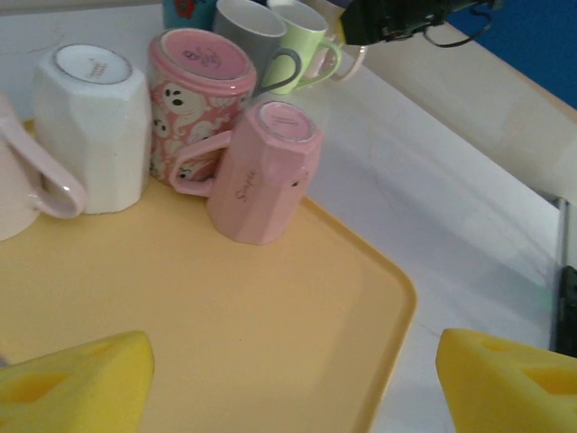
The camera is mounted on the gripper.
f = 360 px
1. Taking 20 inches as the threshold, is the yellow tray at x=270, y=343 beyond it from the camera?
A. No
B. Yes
A
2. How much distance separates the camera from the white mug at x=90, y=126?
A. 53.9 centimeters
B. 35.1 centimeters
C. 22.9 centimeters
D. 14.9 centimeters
C
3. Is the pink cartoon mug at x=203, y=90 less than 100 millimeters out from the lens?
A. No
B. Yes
A
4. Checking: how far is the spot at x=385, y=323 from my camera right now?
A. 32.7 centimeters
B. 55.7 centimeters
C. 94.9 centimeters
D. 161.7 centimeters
A
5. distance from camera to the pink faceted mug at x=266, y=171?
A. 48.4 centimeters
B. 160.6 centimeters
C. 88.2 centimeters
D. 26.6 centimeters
D
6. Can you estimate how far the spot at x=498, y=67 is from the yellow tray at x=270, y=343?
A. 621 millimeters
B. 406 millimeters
A
